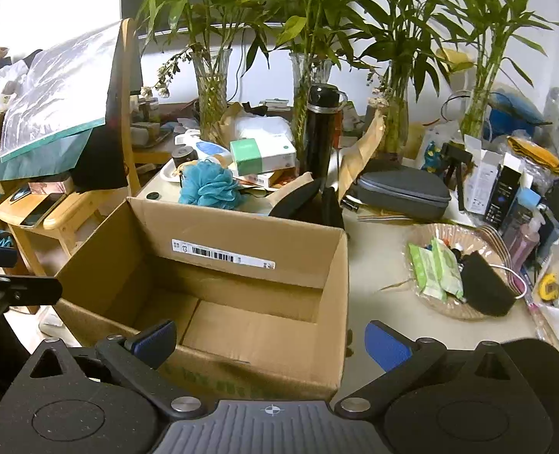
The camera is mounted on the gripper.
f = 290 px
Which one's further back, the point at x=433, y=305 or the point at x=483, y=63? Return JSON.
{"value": "point at x=483, y=63"}
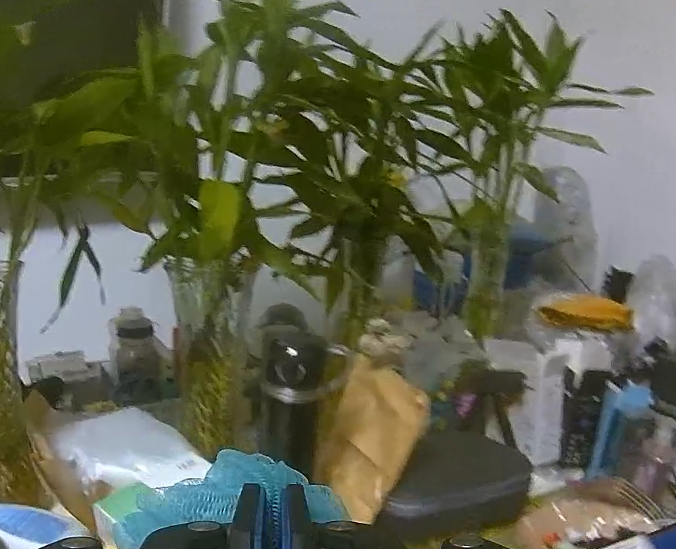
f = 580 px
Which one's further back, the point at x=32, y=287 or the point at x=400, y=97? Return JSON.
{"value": "point at x=32, y=287"}
